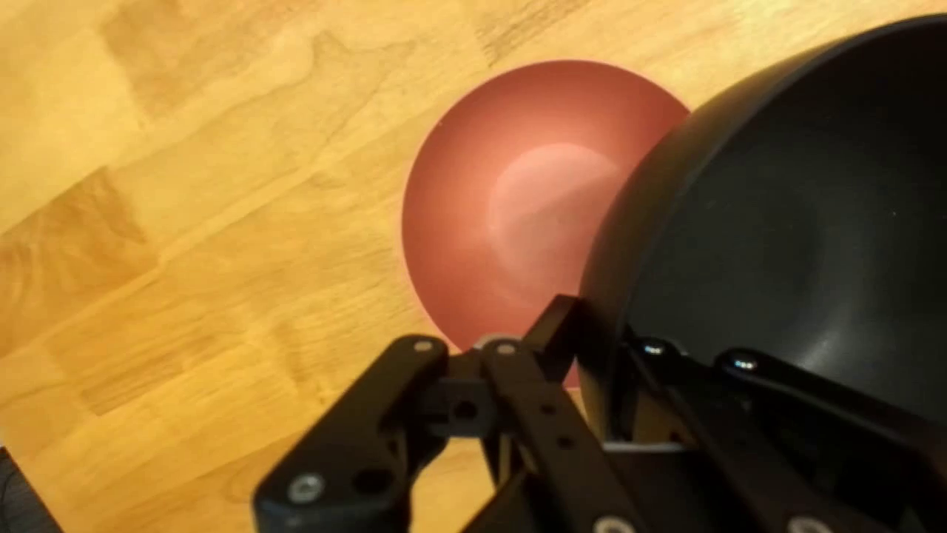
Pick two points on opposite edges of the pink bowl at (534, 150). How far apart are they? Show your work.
Actual size ≈ 15.9 cm
Edge pixels: (434, 323), (596, 62)
Apparent size = √((596 - 434)² + (323 - 62)²) = 307 px
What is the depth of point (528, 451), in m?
0.09
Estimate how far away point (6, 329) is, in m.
0.42
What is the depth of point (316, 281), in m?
0.38
